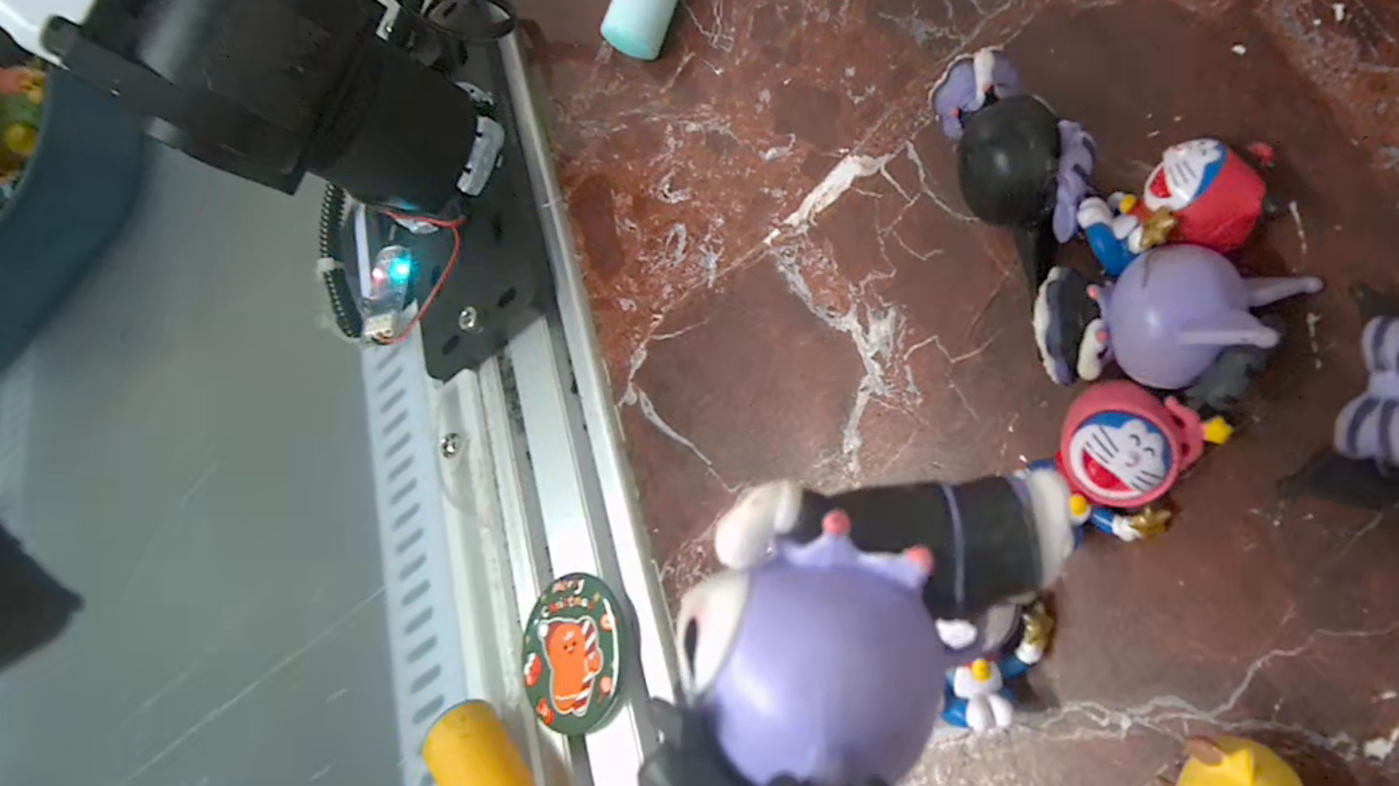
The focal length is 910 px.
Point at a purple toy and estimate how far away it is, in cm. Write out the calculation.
Pixel: (808, 636)
Edge pixels: (689, 689), (934, 627)
Size in the image = √((934 - 689)² + (689 - 627)²) = 253 px
Actual size ≈ 2.9 cm
Depth = focal length × actual size / size in the image = 910 × 2.9 / 253 = 10.4 cm
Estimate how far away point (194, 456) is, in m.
0.493
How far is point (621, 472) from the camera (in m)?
0.335
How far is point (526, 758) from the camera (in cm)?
31.1
